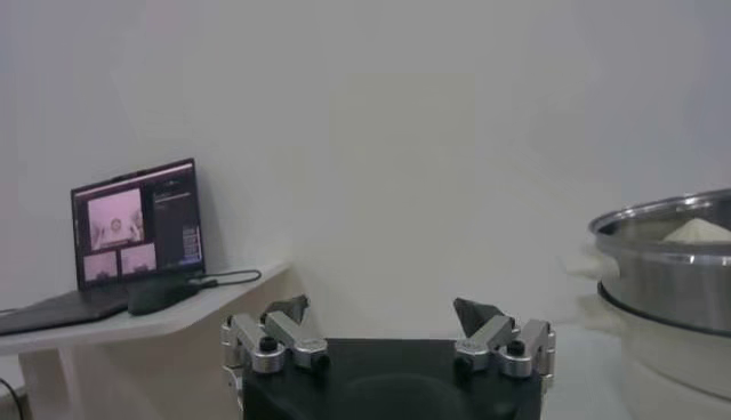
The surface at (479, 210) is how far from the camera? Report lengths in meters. Roughly 0.713 meters.
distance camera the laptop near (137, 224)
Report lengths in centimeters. 88.2 centimeters, roughly.
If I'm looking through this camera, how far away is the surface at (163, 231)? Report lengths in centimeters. About 85.7 centimeters from the camera.
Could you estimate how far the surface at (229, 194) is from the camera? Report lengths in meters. Roughly 0.849 meters.
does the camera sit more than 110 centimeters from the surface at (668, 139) no
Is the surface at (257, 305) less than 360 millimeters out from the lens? no
